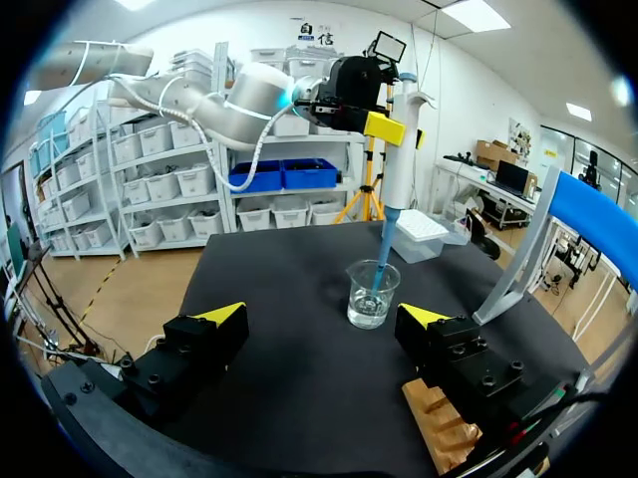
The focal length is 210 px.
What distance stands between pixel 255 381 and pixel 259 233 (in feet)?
1.234

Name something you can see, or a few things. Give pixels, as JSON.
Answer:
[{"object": "wooden rack", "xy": [439, 423]}]

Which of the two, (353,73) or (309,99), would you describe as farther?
(309,99)

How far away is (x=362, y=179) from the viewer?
1.741 m

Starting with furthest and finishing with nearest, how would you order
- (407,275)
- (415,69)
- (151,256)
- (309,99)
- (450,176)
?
1. (450,176)
2. (415,69)
3. (151,256)
4. (407,275)
5. (309,99)

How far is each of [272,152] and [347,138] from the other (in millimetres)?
817

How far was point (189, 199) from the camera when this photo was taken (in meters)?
1.466

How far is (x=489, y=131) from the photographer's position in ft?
7.591

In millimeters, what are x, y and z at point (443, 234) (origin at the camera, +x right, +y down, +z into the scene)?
(256, 4, 399)

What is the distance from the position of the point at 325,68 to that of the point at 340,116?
61.54 inches

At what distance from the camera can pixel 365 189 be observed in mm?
1641

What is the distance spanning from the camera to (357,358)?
0.757 ft

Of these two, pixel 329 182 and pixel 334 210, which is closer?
pixel 329 182

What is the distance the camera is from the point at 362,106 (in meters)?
0.243

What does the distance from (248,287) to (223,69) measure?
160.4 centimetres

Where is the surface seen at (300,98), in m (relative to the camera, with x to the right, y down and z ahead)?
(-0.039, -0.234, 0.311)

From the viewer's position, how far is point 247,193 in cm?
156.2

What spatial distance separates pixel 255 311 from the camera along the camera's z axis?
29.9cm
